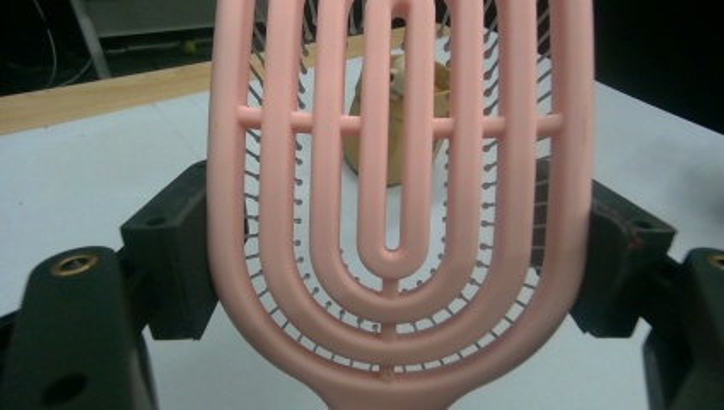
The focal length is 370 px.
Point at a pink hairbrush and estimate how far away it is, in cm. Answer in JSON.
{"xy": [356, 303], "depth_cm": 7.0}
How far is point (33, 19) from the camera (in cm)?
126.3
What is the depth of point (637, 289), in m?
0.07
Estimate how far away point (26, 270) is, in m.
0.20
